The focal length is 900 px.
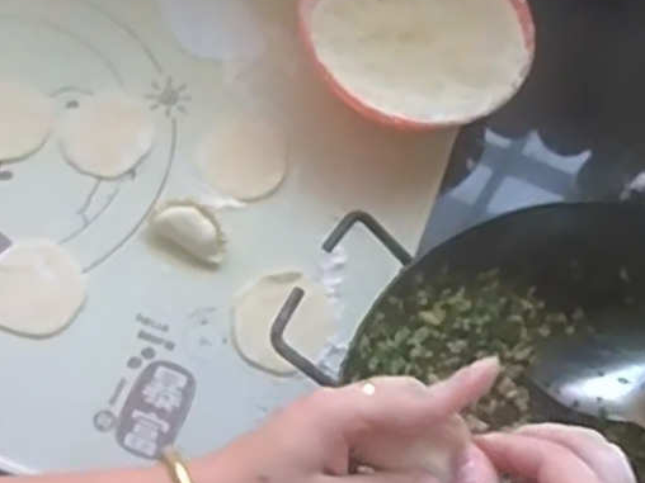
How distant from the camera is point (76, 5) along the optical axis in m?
0.684

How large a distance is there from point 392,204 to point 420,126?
6.3 centimetres

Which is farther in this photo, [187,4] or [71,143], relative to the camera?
[187,4]

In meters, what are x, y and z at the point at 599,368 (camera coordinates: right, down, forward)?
(0.167, 0.077, 0.553)

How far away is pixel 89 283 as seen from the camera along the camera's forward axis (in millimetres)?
595

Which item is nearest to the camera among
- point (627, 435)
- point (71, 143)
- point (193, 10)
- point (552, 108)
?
point (627, 435)

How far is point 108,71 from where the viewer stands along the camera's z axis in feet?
2.160

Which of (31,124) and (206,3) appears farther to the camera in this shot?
(206,3)

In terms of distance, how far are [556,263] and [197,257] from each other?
23.4cm

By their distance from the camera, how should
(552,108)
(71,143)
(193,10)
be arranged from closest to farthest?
(71,143) < (193,10) < (552,108)

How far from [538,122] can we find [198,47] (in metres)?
0.504

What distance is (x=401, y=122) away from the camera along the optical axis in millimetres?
616

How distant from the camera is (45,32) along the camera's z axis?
2.190ft

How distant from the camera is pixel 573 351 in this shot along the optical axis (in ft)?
1.838

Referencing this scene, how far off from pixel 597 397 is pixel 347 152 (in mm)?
241

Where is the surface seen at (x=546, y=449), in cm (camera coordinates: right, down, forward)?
(8.6, 8.0, 35.1)

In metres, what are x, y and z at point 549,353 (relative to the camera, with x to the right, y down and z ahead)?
(0.142, 0.070, 0.575)

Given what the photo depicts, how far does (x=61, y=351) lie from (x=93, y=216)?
99mm

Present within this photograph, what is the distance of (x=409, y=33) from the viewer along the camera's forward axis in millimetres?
688

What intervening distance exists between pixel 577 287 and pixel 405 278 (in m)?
0.126

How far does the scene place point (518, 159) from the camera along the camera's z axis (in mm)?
1030

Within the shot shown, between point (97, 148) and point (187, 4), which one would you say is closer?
point (97, 148)

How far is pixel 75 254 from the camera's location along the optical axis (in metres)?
0.602
